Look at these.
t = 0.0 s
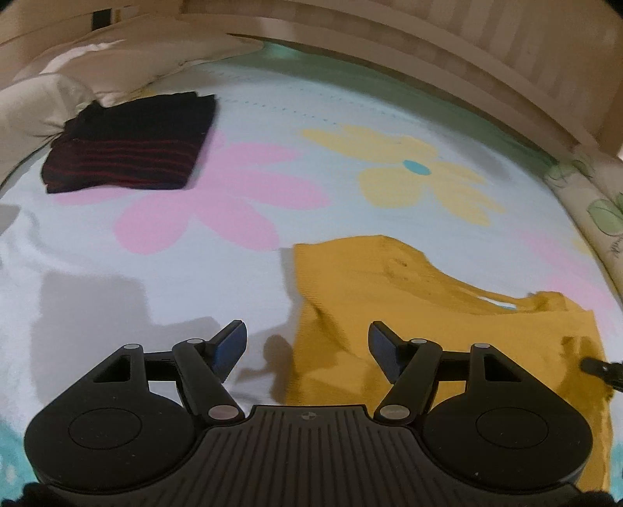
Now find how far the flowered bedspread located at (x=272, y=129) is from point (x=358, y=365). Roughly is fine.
329 mm
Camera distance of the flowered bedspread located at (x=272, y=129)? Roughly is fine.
About 372 mm.
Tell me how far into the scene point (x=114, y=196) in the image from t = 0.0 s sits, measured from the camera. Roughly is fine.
231 mm.
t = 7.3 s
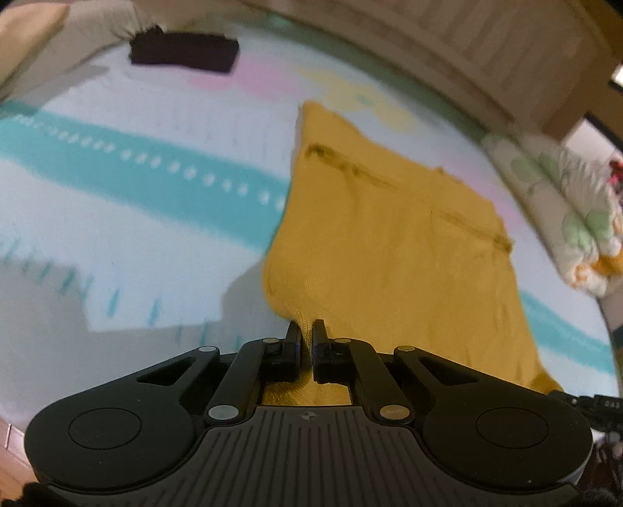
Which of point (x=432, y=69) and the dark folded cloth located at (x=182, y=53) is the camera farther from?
Point (x=432, y=69) is deeper.
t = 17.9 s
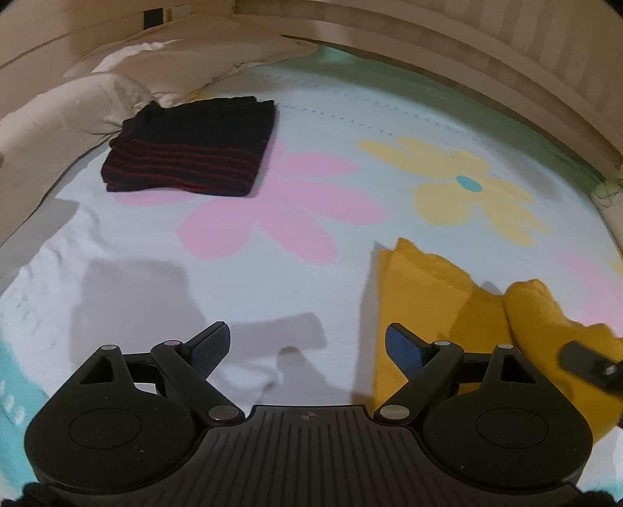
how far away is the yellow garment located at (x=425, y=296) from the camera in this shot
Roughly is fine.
The depth is 229 mm.
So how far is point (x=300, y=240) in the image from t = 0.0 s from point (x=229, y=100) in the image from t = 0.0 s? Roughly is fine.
329 mm or so.
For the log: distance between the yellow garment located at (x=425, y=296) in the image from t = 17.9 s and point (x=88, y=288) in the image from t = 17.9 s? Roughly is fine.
That's roughly 285 mm.
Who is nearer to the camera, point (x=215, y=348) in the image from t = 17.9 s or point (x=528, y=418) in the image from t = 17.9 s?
Looks like point (x=528, y=418) in the image from t = 17.9 s.
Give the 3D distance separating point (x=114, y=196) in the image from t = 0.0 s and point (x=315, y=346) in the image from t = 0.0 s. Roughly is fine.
About 231 mm apart.
